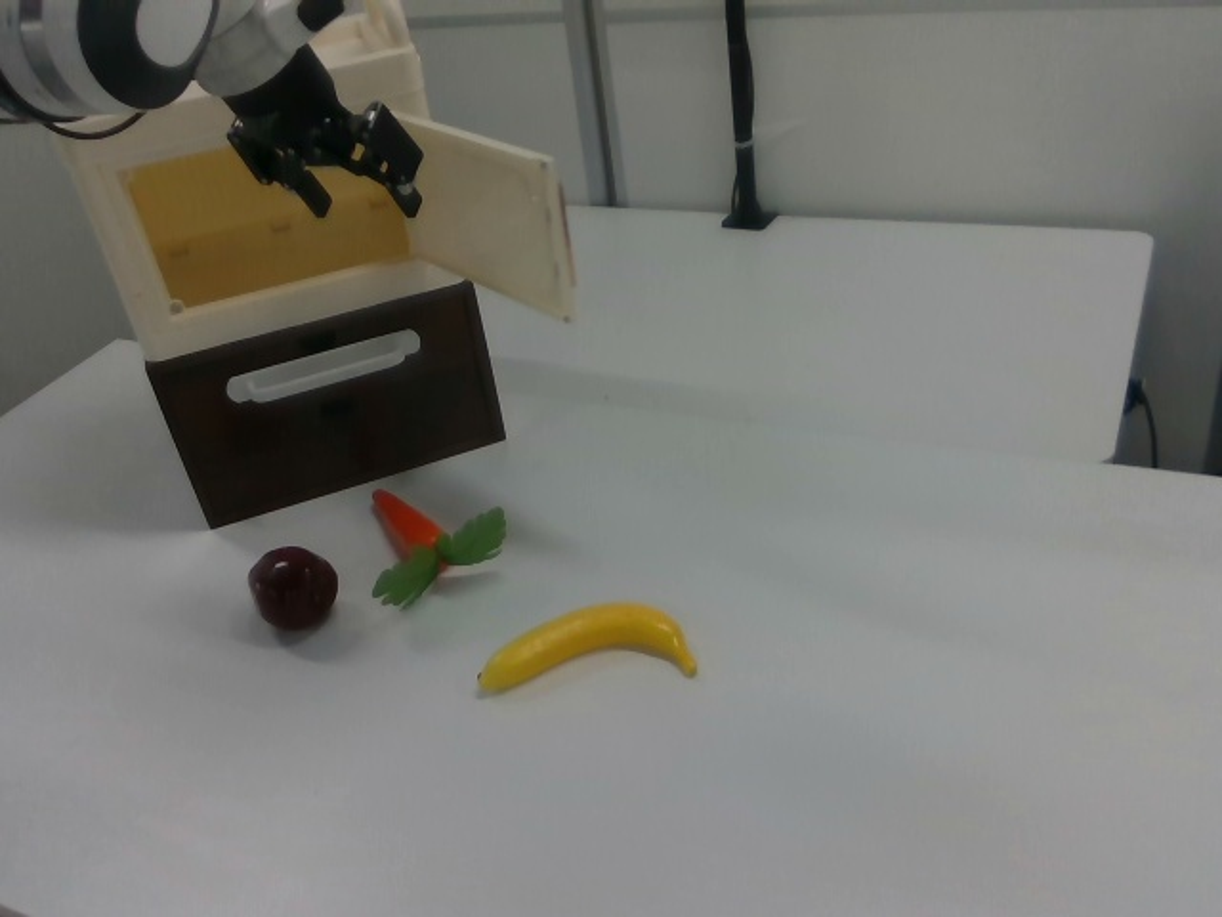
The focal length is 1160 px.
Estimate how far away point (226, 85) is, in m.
0.809
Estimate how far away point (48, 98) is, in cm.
71.3
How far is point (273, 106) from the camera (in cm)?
83.5
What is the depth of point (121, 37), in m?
0.677
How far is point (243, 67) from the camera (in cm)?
79.9
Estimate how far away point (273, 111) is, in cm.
83.9
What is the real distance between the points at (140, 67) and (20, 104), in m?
0.096
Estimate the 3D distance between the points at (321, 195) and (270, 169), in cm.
4.8
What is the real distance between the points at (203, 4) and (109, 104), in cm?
8.5
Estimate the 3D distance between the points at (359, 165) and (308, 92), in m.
0.073
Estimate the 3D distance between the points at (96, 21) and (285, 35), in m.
0.155
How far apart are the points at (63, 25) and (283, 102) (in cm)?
18.3
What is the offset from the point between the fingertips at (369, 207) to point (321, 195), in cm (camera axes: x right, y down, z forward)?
-4.3, -1.2, 1.0
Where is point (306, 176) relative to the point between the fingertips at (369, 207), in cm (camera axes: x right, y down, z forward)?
-5.1, -2.3, -0.9
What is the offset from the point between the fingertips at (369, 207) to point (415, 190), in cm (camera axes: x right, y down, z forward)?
4.5, -0.6, -3.8
